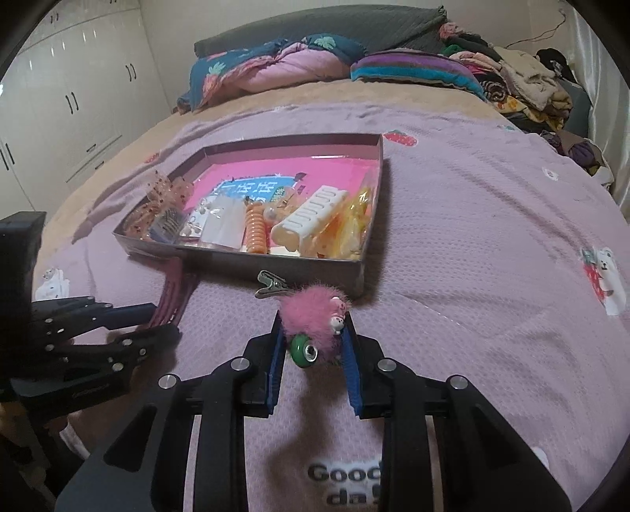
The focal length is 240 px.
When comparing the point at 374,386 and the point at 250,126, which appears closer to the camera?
the point at 374,386

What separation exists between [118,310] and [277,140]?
30.2cm

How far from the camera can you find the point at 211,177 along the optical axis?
0.345 m

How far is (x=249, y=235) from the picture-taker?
0.684 feet

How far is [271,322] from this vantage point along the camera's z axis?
0.163 m

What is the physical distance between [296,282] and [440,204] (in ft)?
0.530

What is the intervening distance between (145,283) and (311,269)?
7.27 inches

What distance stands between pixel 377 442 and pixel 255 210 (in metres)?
0.213

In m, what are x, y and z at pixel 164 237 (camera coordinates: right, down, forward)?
(-0.160, -0.023, 0.226)

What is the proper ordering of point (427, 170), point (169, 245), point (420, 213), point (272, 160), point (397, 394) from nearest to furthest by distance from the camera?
point (397, 394), point (169, 245), point (420, 213), point (427, 170), point (272, 160)

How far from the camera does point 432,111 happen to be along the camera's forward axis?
45.5 centimetres

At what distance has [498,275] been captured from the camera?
0.493 ft

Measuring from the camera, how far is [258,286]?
0.185m

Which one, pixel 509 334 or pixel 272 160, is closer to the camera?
pixel 509 334

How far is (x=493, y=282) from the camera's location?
0.147 metres

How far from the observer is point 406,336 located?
0.454 ft

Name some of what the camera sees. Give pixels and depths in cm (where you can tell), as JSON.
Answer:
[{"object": "fluffy pink pom-pom clip", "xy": [315, 311], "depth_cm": 10.4}, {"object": "metal alligator clip", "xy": [270, 284]}]

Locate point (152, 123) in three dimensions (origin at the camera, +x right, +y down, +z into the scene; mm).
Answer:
(-1777, -1498, 1922)
